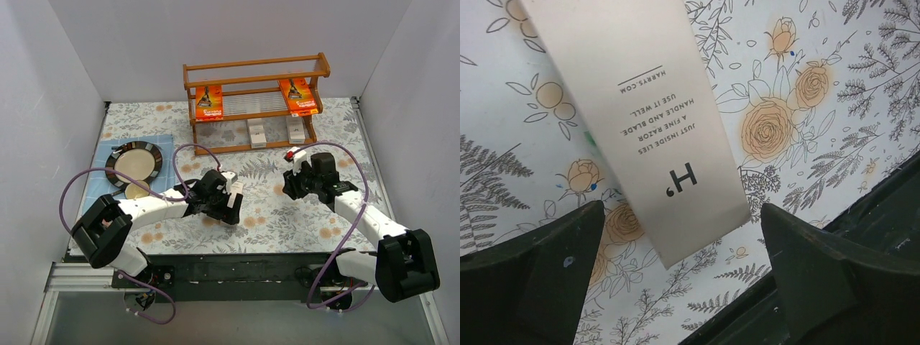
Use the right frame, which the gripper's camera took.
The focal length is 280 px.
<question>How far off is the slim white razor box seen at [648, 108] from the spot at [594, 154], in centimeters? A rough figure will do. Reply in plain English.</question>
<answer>A string stretched from the spot at [594, 154] to the slim white razor box seen at [648, 108] would measure 5 cm.</answer>
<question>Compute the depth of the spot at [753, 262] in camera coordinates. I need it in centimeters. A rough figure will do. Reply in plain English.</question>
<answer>The depth of the spot at [753, 262] is 22 cm.</answer>
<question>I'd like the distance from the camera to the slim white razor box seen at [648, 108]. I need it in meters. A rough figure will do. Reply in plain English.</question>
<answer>The depth of the slim white razor box seen at [648, 108] is 0.12 m.</answer>
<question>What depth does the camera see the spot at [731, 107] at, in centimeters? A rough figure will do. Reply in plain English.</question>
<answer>The estimated depth of the spot at [731, 107] from the camera is 17 cm.</answer>
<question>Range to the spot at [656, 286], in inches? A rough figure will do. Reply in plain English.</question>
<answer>The estimated depth of the spot at [656, 286] from the camera is 8 in.</answer>
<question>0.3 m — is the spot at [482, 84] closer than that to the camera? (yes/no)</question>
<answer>yes</answer>
